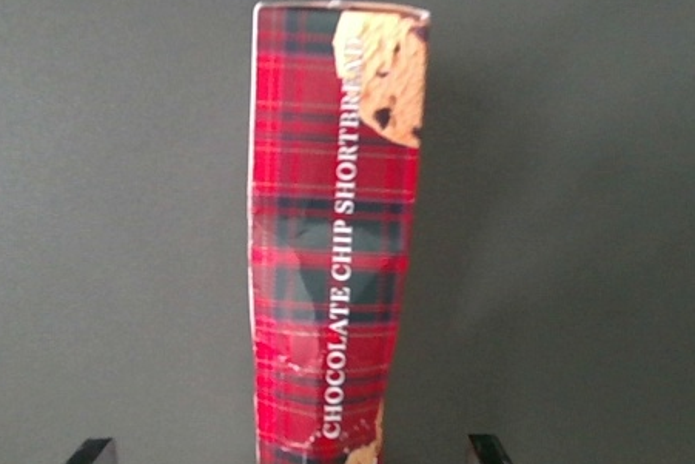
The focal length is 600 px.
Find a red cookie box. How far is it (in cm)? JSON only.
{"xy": [339, 316], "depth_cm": 14.3}
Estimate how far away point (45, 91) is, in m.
0.21
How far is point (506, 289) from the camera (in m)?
0.23
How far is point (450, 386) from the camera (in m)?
0.24
